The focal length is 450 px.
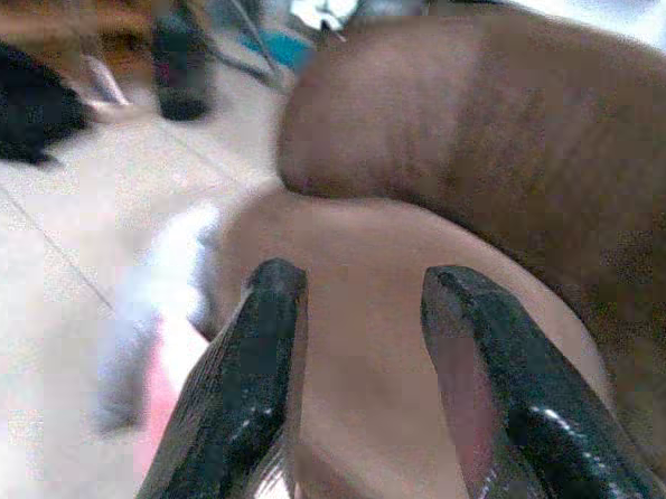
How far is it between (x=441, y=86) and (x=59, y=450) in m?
0.892

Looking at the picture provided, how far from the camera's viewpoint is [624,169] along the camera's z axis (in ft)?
2.116

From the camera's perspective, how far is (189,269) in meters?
0.684

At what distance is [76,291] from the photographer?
3.262 ft

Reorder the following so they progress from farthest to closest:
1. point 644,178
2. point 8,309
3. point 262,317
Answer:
point 8,309
point 644,178
point 262,317

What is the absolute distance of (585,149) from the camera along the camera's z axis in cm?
67.3

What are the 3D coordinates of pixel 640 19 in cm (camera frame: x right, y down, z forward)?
(66.8, -49.9, 97.3)

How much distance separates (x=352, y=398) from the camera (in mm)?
536

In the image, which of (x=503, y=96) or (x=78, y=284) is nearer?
(x=503, y=96)

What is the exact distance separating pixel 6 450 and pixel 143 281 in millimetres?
409

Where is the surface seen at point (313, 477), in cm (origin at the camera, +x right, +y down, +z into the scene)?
(-2.2, 26.4, 52.3)

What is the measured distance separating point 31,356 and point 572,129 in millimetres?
1048

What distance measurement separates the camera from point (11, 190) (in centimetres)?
118.4

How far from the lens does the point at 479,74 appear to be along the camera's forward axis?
2.398ft

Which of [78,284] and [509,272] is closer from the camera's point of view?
[509,272]

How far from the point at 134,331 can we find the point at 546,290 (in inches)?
25.67

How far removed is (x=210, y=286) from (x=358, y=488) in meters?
0.357

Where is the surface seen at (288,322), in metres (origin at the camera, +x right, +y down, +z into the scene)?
(-0.007, 0.012, 0.071)

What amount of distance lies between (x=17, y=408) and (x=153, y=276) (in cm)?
42.2

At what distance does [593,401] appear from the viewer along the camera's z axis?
0.063m

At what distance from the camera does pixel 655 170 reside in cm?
62.0

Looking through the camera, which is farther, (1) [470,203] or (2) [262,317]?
(1) [470,203]

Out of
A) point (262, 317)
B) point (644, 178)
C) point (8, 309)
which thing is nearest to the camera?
point (262, 317)
